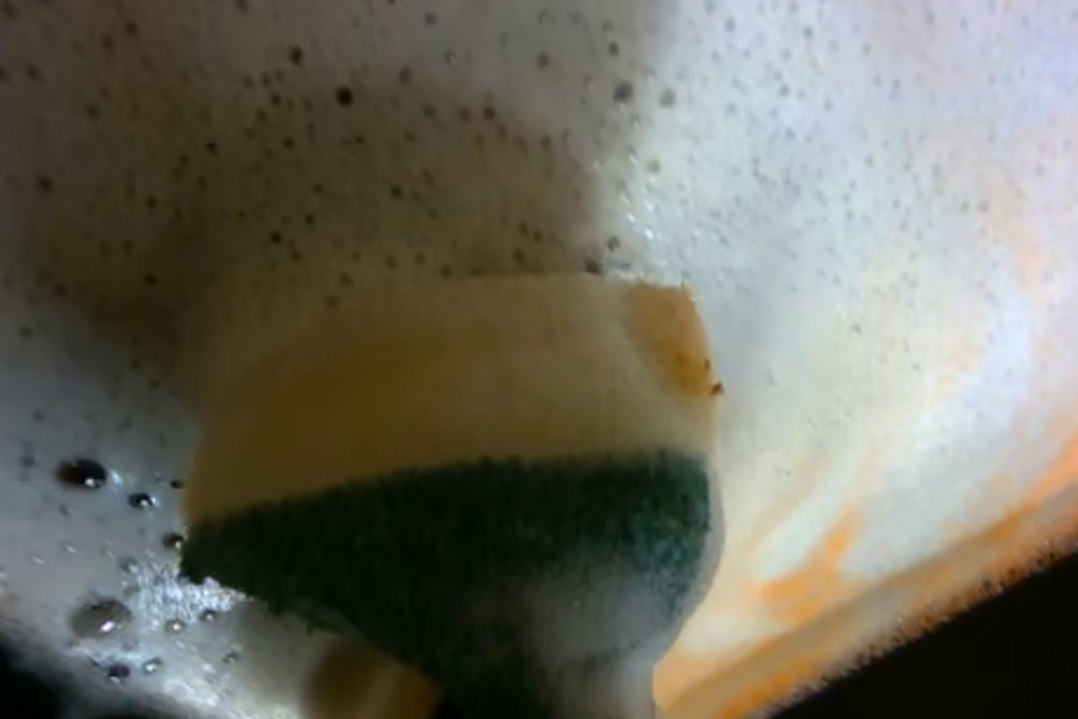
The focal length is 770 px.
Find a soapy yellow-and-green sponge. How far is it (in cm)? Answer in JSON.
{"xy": [461, 473], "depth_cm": 7.0}
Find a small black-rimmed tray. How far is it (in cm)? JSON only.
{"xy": [952, 238], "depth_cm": 10.3}
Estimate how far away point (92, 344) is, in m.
0.078
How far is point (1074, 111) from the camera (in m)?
0.096
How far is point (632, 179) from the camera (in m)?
0.085
